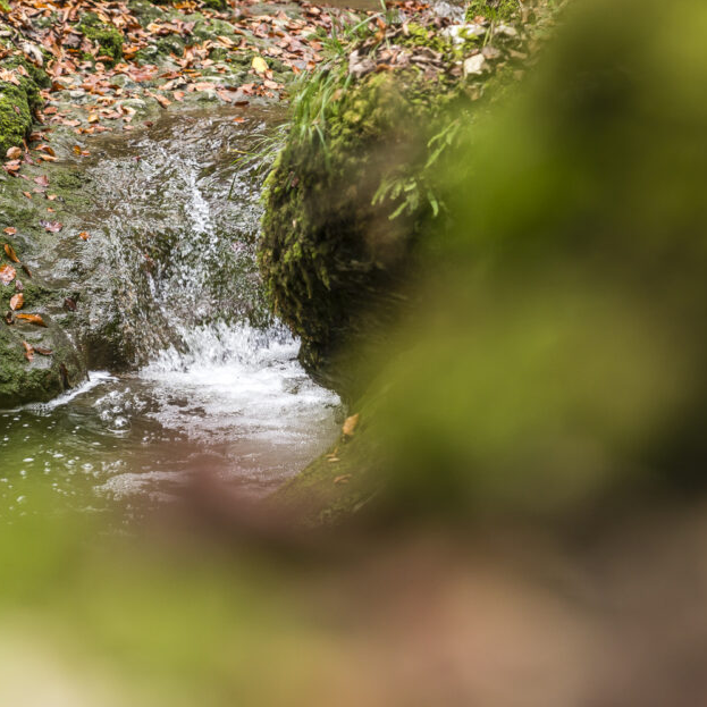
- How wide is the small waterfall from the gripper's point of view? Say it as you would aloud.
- Forty-four centimetres
